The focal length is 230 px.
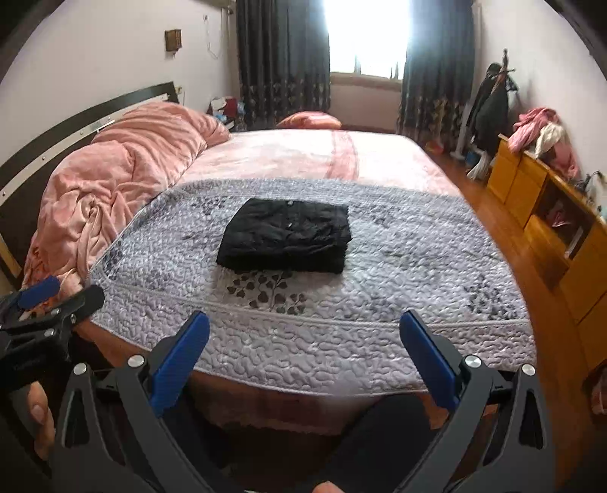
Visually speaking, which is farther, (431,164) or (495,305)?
(431,164)

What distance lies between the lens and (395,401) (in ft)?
1.082

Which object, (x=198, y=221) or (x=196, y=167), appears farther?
(x=196, y=167)

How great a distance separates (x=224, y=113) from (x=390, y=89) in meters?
2.292

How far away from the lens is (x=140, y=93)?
1129 mm

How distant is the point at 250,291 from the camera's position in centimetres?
53.4

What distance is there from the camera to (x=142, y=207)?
0.713 meters

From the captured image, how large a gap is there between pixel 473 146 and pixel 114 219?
386.8 centimetres

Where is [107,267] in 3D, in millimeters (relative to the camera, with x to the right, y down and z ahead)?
(-628, 63, 539)

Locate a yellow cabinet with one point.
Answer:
(549, 212)

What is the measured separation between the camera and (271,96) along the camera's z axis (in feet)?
9.120

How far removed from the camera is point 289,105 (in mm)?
2864

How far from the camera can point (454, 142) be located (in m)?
2.800

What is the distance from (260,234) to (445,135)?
3.604 metres

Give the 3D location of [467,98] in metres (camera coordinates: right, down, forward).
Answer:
(2.446, -2.238, 2.278)

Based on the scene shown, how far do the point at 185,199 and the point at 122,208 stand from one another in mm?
278

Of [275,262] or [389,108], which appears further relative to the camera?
[389,108]

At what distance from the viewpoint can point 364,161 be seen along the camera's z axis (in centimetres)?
112.2
